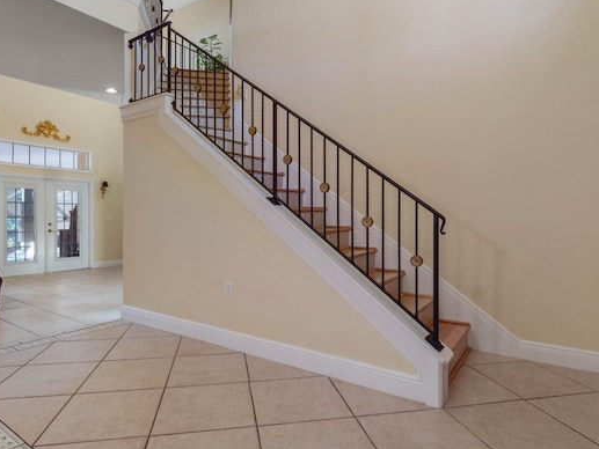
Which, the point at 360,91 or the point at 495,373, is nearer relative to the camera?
the point at 495,373

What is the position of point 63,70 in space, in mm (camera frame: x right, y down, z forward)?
(-3207, -2099, 4668)

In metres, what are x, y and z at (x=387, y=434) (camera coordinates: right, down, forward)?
(0.43, 1.04, 1.85)

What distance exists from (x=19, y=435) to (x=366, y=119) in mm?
3308

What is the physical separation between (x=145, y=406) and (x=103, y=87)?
5032mm

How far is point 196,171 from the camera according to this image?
303 centimetres

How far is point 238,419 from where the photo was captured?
1933 millimetres

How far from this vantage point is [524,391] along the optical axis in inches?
91.3

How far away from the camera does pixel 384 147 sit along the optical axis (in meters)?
3.33

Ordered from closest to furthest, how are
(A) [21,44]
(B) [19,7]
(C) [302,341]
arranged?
(C) [302,341] → (B) [19,7] → (A) [21,44]

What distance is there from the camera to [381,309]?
2260mm

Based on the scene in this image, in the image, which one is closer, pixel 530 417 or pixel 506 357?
pixel 530 417

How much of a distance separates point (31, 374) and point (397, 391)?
2388mm

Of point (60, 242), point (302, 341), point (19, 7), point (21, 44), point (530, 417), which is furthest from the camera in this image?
point (60, 242)

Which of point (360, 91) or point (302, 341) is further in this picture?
point (360, 91)

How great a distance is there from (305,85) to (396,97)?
1020mm

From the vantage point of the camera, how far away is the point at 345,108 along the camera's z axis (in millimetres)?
3530

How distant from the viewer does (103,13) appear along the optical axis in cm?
361

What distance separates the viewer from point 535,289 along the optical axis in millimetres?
2788

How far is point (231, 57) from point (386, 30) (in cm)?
195

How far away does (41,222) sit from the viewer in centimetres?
674

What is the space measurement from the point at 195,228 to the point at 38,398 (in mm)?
1535

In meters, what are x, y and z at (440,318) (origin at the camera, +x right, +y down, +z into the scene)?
(1.18, 0.79, 3.11)
